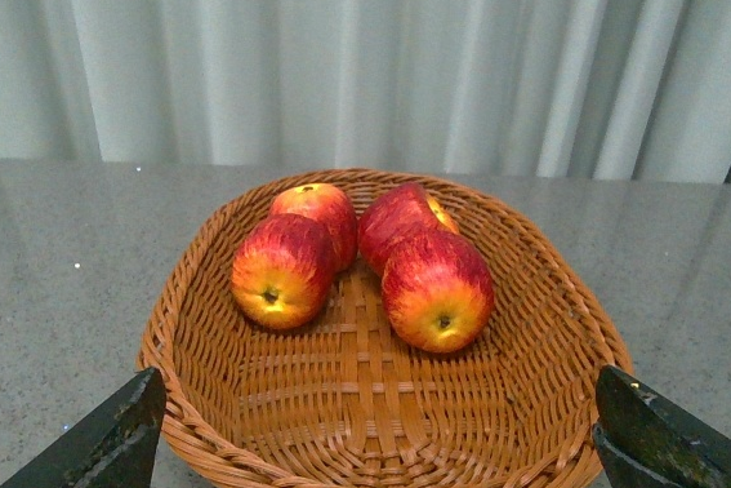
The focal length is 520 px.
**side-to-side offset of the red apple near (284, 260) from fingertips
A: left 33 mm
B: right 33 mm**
A: left 33 mm

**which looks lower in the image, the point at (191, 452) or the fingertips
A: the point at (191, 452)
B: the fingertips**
A: the point at (191, 452)

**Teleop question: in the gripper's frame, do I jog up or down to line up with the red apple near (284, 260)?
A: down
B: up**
A: down

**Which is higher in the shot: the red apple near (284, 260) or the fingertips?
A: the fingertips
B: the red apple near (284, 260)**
B: the red apple near (284, 260)

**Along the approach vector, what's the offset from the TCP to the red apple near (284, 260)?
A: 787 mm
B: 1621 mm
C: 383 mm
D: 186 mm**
D: 186 mm

